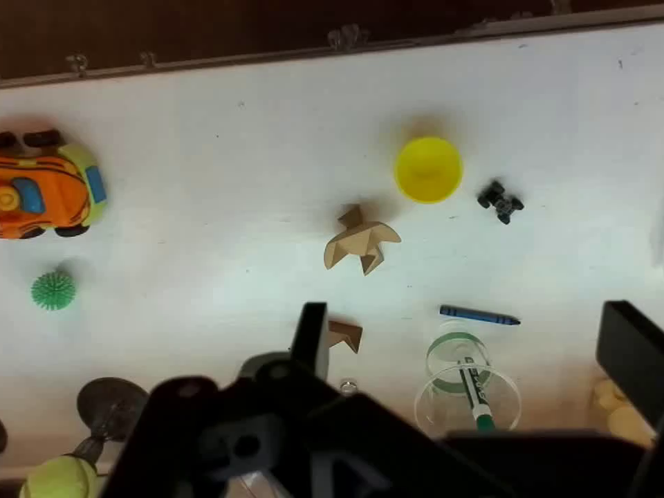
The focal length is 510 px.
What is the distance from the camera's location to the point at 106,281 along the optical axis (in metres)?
0.558

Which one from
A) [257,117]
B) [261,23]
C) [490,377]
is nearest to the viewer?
[257,117]

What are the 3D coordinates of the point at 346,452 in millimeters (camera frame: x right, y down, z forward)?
(3, 34, 86)

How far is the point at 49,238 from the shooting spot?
1.793 feet

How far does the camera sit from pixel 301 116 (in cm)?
46.4

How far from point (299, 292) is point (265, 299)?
3.7cm

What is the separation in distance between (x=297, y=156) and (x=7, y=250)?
327mm

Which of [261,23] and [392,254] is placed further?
[261,23]

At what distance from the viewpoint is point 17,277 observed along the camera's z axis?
57.1 centimetres

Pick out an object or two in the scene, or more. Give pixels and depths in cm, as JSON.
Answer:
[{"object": "blue crayon", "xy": [478, 316], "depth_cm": 52.0}, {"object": "tiny black car", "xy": [501, 203], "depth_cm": 46.2}, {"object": "yellow bowl", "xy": [429, 169], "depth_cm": 44.9}]

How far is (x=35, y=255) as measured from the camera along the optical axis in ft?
1.828

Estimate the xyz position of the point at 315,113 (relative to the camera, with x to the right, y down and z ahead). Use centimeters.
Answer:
(-1.4, -12.3, 46.1)

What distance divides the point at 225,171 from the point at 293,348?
0.388 m

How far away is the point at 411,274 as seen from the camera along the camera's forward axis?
0.517 meters

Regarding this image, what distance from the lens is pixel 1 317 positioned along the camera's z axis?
1.951ft

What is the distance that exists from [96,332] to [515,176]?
47.9 cm

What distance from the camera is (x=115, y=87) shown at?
1.553ft

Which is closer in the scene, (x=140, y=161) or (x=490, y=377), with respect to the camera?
(x=140, y=161)
